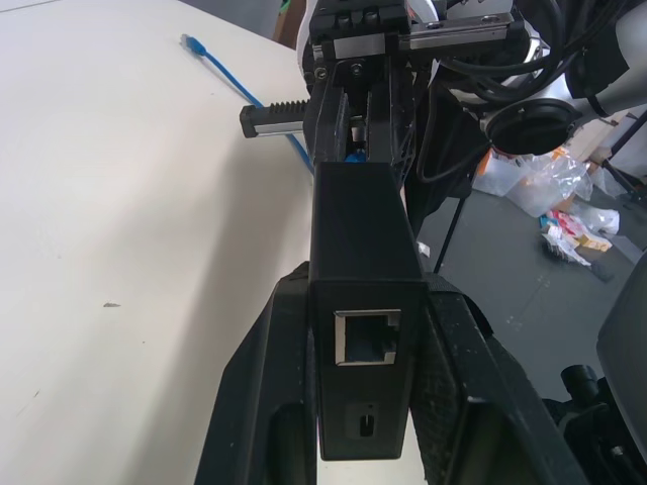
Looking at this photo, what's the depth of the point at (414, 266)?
The depth is 2.8 in.

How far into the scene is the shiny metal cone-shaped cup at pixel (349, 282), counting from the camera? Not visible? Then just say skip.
skip

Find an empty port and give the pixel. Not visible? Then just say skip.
(366, 336)

